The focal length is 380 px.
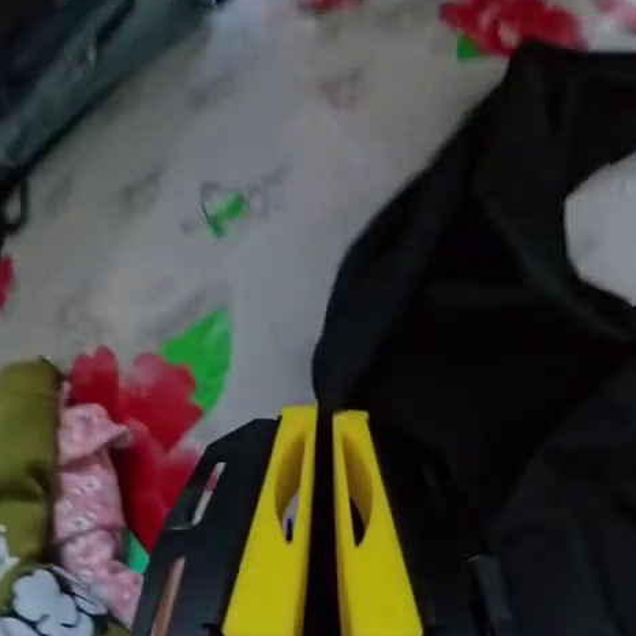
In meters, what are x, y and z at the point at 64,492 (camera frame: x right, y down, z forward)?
(-0.188, 0.116, 0.225)

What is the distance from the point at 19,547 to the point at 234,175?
310 millimetres

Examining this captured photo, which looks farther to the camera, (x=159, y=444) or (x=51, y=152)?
(x=51, y=152)

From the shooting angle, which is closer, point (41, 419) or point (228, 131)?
point (41, 419)

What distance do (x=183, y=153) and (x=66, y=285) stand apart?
16.7cm

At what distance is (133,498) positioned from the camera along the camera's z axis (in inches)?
10.77

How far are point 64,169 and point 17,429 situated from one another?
1.007ft

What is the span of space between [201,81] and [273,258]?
22.8cm

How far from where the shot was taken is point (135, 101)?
373mm

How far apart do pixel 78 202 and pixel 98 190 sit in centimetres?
2.9

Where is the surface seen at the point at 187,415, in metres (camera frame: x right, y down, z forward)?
(-0.101, 0.071, 0.277)

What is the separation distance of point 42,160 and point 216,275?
325mm

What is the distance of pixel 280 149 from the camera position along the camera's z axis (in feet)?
1.020

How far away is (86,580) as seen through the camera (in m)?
0.192

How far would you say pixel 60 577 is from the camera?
0.556 feet

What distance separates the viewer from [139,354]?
0.298 m

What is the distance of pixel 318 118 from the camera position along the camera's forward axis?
0.311 metres

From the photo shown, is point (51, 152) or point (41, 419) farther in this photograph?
point (51, 152)

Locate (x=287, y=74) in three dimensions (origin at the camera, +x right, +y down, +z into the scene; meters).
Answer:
(-0.029, -0.230, 0.331)

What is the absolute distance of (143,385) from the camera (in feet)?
0.954

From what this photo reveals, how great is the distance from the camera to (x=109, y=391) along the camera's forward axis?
0.298 m
